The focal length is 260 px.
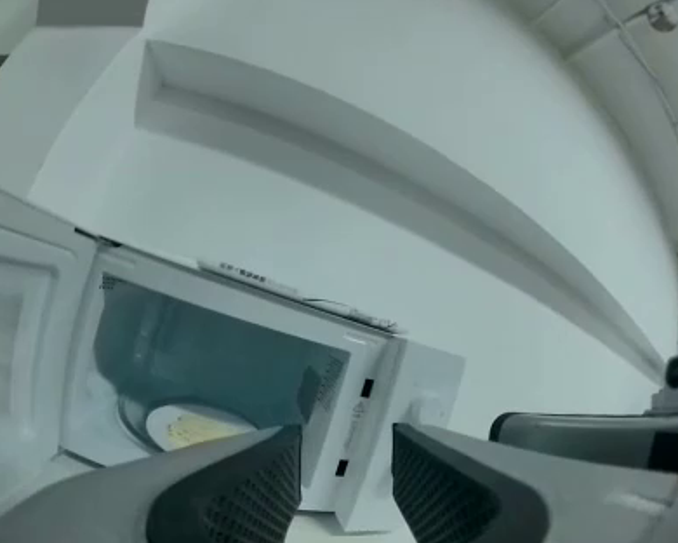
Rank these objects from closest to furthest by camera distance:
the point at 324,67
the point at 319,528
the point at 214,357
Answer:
the point at 319,528, the point at 214,357, the point at 324,67

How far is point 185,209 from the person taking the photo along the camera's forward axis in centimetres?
58.1

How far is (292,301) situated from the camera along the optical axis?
0.918 feet

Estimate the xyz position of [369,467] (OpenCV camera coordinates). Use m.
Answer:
(0.032, 0.219, 0.245)

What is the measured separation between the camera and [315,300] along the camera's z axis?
0.963ft

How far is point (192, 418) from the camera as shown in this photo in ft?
0.984

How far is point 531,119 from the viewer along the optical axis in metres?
0.812

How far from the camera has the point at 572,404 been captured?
0.926m

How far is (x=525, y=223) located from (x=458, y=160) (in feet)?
1.105

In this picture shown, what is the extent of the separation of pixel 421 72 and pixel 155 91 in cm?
73.6

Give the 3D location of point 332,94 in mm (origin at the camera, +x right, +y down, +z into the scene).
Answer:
(-17, -404, 549)

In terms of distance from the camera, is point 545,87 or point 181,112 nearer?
point 181,112

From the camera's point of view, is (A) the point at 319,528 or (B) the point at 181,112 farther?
(B) the point at 181,112

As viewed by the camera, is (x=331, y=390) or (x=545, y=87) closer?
(x=331, y=390)

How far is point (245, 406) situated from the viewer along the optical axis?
0.463 meters

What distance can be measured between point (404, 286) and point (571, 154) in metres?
1.041

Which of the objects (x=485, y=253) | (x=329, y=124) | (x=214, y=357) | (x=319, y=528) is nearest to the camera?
(x=319, y=528)

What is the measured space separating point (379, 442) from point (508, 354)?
0.804 m

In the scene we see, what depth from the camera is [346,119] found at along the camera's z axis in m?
0.613

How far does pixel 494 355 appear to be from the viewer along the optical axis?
0.789m

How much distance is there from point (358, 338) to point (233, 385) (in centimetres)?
32.9

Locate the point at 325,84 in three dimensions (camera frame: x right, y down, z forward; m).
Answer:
(-0.034, -0.432, 0.548)

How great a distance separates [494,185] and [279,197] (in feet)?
1.939
